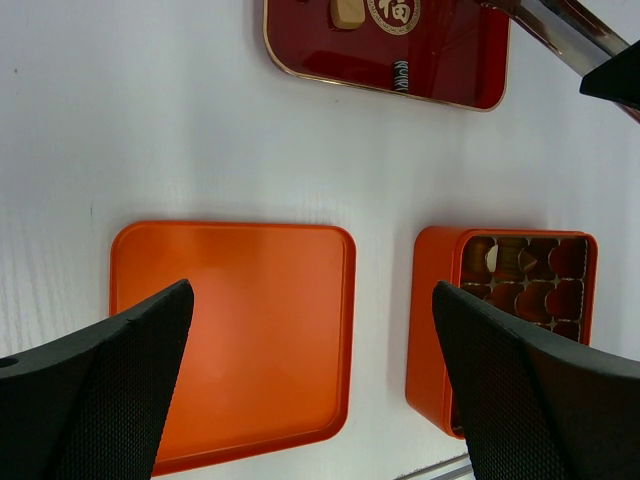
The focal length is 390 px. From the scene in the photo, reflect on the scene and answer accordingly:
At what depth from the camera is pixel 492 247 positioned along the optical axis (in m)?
0.36

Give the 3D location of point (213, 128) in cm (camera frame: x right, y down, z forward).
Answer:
(-7.9, -8.3, 28.7)

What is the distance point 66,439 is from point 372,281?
0.969 feet

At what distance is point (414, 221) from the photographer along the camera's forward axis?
367 mm

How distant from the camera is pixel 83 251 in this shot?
0.851ft

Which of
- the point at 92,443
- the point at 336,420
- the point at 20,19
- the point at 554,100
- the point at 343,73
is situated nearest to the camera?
the point at 92,443

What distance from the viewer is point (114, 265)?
26.6 centimetres

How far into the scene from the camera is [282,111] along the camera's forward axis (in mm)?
307

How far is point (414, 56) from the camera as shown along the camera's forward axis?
0.35 meters

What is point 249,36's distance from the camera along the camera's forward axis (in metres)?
0.29

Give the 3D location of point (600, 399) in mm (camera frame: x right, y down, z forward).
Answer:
(45, 25, 62)

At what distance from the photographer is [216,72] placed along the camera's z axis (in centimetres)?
28.4

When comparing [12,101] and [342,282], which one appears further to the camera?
[342,282]

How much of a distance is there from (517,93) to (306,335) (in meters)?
0.33

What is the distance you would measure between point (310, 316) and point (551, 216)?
308 millimetres

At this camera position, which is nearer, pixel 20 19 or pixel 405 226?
pixel 20 19

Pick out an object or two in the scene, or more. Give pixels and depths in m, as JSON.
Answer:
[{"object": "lid", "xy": [231, 320], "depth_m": 0.303}, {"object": "box", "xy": [426, 345], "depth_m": 0.352}]

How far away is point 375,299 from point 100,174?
240mm
